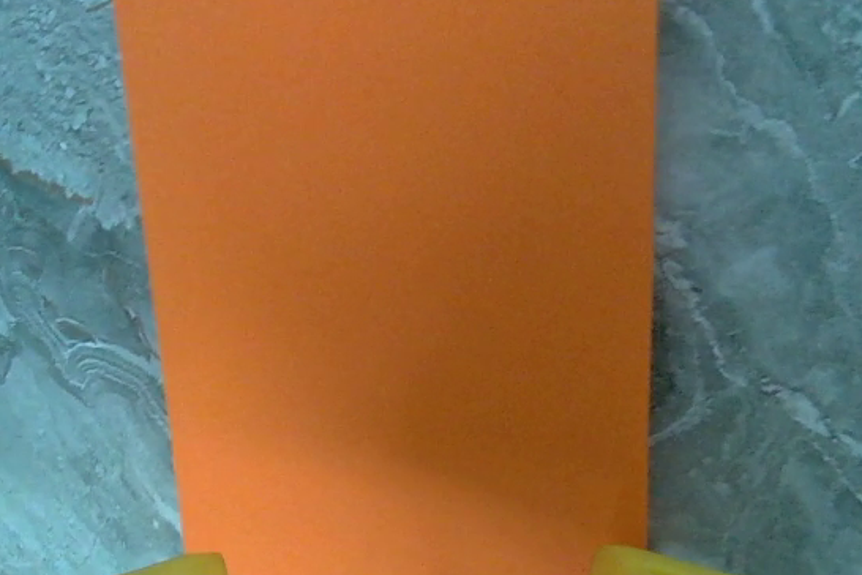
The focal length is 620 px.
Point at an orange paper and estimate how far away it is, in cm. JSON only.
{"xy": [395, 160], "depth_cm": 10.2}
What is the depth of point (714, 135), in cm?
9.2
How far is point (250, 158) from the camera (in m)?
0.114
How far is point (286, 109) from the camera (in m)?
0.109
